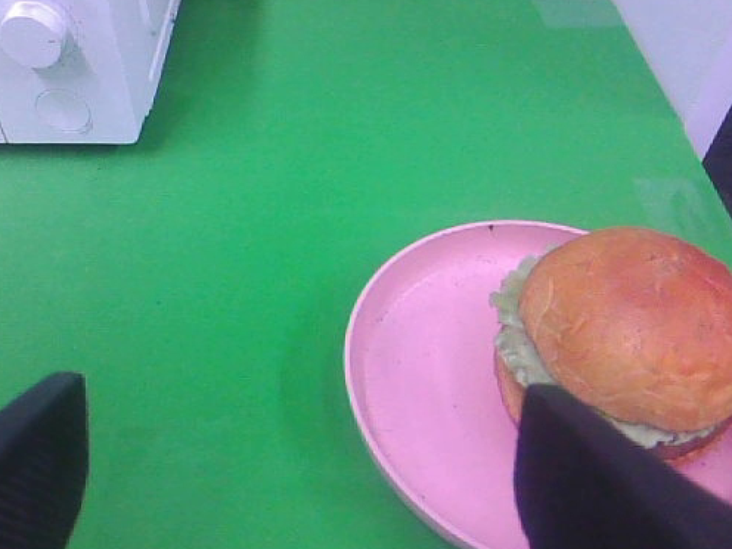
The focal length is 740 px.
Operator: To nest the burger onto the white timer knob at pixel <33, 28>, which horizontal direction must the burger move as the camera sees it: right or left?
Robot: Left.
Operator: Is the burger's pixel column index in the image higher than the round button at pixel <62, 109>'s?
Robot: Yes.
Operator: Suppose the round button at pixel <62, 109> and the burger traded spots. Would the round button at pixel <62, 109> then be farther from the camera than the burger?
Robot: No.
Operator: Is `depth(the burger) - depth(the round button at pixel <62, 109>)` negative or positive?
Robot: Negative.
